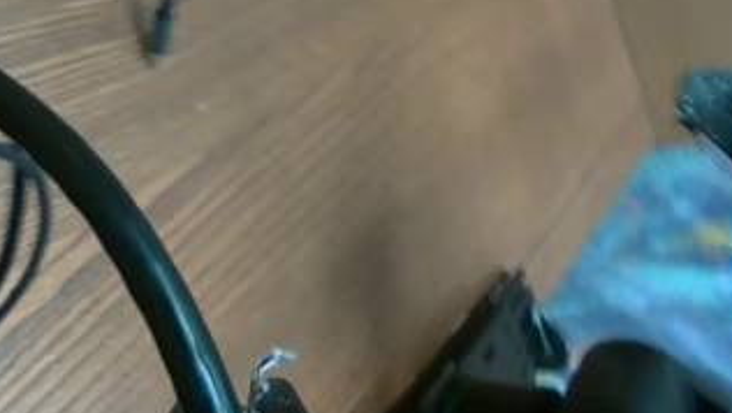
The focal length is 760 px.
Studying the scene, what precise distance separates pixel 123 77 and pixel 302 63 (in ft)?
0.439

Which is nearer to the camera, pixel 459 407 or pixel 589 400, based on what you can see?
pixel 589 400

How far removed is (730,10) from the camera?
83.3 centimetres

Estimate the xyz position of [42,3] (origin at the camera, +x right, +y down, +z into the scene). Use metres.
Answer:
(-0.148, -0.093, 0.324)

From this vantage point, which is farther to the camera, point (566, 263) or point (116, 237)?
point (566, 263)

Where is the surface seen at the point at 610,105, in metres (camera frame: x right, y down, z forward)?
(0.254, -0.108, 0.837)

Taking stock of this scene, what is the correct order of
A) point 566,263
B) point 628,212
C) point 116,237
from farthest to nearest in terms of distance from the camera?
point 628,212, point 566,263, point 116,237

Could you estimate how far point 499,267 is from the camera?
2.033 ft

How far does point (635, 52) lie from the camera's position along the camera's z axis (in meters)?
0.897

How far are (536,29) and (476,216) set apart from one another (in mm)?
221

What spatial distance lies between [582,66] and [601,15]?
0.093 m

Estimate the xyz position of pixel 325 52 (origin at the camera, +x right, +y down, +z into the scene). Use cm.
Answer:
(-2.6, -9.9, 47.9)

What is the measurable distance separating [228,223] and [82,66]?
11.5cm

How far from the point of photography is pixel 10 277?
303mm

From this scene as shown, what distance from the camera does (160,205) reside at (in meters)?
0.368

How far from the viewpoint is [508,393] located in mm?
454

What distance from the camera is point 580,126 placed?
77.2 centimetres

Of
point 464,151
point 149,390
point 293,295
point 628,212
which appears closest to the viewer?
point 149,390

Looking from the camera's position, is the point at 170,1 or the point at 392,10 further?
the point at 392,10

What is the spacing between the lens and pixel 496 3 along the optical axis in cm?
66.6

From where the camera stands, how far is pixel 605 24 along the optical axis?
853 millimetres

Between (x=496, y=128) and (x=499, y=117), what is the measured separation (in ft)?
0.039

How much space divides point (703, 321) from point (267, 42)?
83.0 cm
